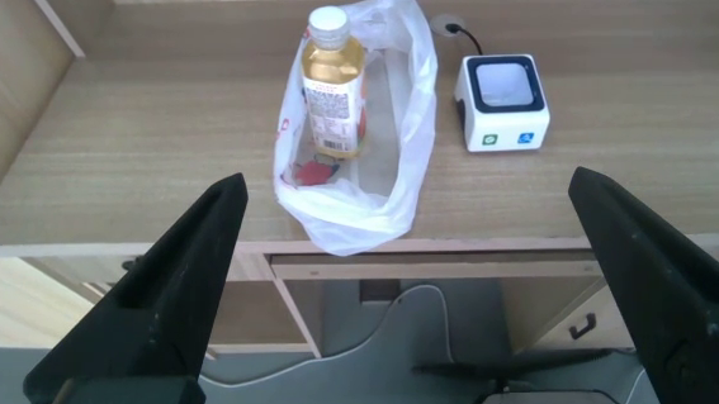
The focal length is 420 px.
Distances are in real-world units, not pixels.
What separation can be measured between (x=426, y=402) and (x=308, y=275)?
59.7 cm

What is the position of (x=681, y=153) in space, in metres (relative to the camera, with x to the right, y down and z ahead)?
(0.405, -0.061, 0.514)

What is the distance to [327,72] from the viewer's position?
0.397m

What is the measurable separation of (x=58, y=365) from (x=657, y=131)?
64.8cm

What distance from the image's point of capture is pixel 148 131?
0.540 m

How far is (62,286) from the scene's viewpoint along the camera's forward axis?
65.8 centimetres

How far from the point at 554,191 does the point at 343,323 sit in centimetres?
73.2

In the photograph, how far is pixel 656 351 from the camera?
8.9 cm

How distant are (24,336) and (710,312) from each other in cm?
123.3

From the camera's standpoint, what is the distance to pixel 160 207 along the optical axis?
477 millimetres

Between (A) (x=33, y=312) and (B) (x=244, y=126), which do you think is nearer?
(B) (x=244, y=126)

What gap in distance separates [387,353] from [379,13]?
79.6cm

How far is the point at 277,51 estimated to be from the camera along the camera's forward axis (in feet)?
2.049

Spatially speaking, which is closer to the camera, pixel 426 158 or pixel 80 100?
pixel 426 158

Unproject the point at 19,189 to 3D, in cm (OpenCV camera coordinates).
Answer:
(-40.4, -1.5, 49.8)

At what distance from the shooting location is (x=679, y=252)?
3.56 inches

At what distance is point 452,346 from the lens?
3.409 ft

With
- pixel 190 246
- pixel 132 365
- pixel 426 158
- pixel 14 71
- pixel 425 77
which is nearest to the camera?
pixel 132 365

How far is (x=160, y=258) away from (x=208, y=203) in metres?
0.023

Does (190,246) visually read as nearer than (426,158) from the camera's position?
Yes

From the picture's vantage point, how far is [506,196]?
474mm

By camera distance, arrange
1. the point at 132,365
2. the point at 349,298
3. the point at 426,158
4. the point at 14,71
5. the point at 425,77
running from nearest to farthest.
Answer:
1. the point at 132,365
2. the point at 426,158
3. the point at 425,77
4. the point at 14,71
5. the point at 349,298

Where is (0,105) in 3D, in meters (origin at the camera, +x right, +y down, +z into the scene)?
(-0.446, -0.120, 0.522)
